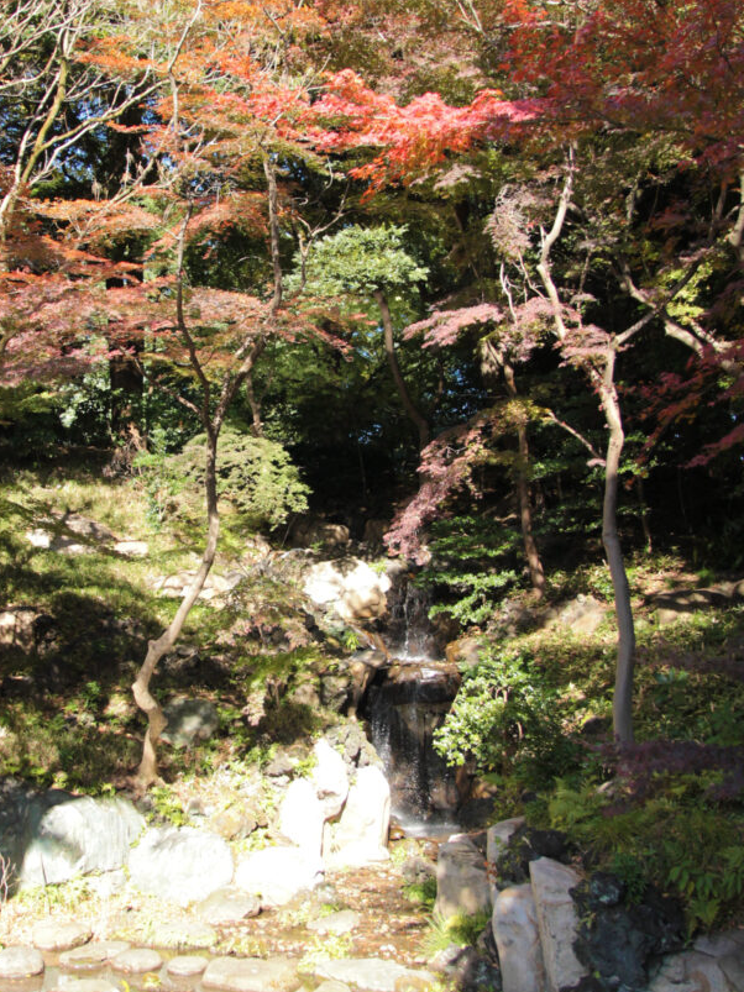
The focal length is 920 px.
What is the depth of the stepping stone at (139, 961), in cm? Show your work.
Endpoints: (110, 962), (162, 960)
Actual size ≈ 38.4 cm
Size in pixels = √((162 − 110)² + (962 − 960)²) = 52 px
Depth = focal length × actual size / size in pixels = 920 × 38.4 / 52 = 679.4 cm
